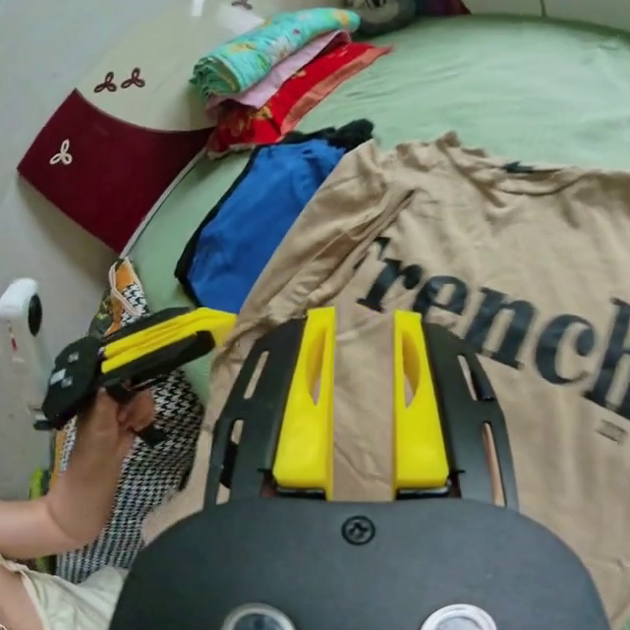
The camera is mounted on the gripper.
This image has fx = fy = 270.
Query: Answer this for the image: point (395, 180) closer to the camera than point (473, 300)?
Result: No
Query: Can you tell how far point (236, 226) is from the camera (inches)? Round it.
Result: 16 inches
Query: Say the depth of point (200, 189). (Unit: inches) Round it.
Result: 30 inches
Query: i need the depth for point (517, 172)
(Unit: inches) Round it.
Result: 9 inches
Query: So how far away from us is point (295, 257) in this picture (inches)? Round it.
Result: 13 inches
Query: What depth would a depth sensor at the camera report for point (554, 504) (inches)? Round it.
Result: 5 inches
Query: Determine the distance from point (200, 189) to point (236, 226). (Unit: inches) Round it.
Result: 19 inches
